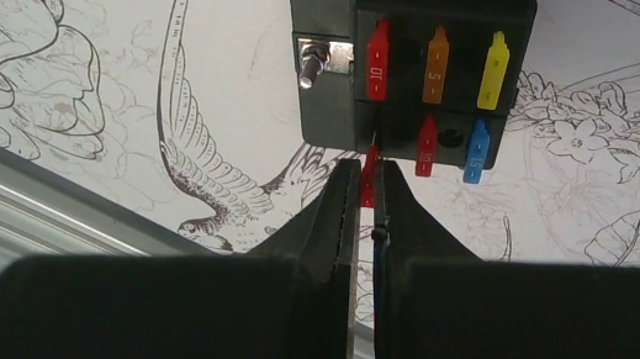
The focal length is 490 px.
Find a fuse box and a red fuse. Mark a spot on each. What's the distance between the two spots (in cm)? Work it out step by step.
Fuse box: at (413, 16), depth ≈ 12.5 cm
Red fuse: at (377, 45), depth ≈ 12.2 cm
Offset across the image ≈ 1.2 cm
Depth offset = 12.5 − 12.2 = 0.3 cm
Total distance = √(offset across the image² + depth offset²) = √(1.2² + 0.3²) = 1.2 cm
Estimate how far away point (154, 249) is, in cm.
26.6
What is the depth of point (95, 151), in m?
0.218
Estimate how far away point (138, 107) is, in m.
0.195
